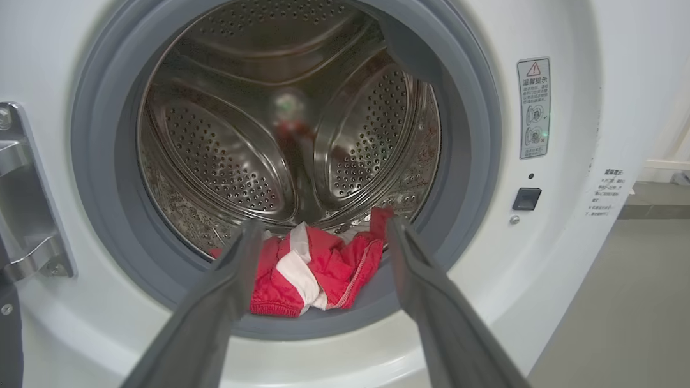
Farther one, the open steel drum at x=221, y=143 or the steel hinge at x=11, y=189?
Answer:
the open steel drum
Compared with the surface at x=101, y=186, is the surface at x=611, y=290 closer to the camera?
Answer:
nope
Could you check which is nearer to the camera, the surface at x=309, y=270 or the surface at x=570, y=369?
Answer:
the surface at x=309, y=270
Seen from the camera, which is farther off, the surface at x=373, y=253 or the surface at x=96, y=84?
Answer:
the surface at x=373, y=253
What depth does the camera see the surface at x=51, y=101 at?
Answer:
18.6 cm
